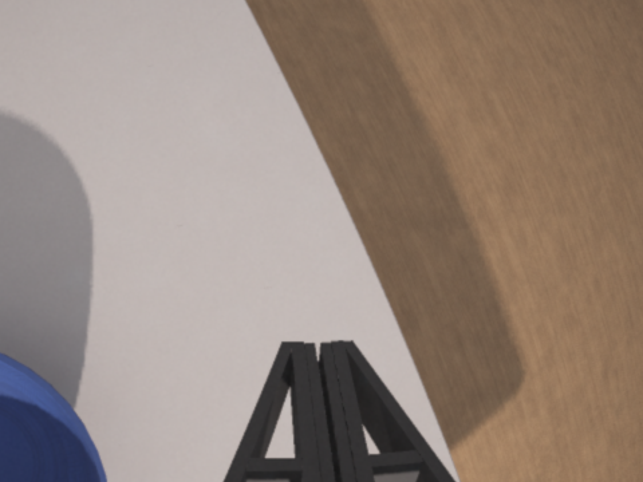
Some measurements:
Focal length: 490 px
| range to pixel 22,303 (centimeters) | 22.5 |
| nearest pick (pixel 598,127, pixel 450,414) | pixel 450,414 |
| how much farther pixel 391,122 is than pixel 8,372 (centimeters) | 86.7 |
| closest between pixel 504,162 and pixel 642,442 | pixel 504,162 |
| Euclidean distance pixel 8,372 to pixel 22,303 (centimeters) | 4.2 |
